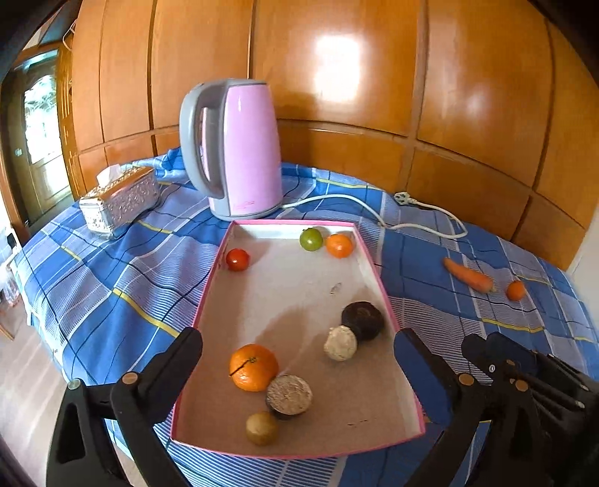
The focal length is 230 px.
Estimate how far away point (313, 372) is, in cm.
19.1
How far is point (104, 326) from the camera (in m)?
0.20
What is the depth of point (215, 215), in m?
0.41
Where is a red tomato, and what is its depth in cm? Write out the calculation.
Position in the image: (237, 259)
Edge pixels: (224, 260), (249, 260)
Size in pixels = 249 - 224 = 25 px
Physical size ≈ 3.2 cm
Depth = focal length * physical size / size in pixels = 230 * 3.2 / 25 = 29.4 cm
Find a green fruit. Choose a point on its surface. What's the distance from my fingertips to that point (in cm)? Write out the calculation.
Where the fingertips would meet: pixel (296, 321), depth ≈ 13.1 cm
Green fruit: pixel (311, 238), depth ≈ 31.9 cm
Forward = object depth - fingertip depth = 31.9 - 13.1 = 18.8 cm
Right of the fingertips ≈ 2.0 cm
Down from the fingertips ≈ -6.6 cm
Total distance = sqrt(forward^2 + right^2 + down^2) = sqrt(18.8^2 + 2.0^2 + (-6.6)^2) = 20.0 cm
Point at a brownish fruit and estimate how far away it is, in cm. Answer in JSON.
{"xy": [261, 428], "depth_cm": 13.2}
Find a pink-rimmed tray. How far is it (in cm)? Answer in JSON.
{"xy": [287, 277], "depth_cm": 28.9}
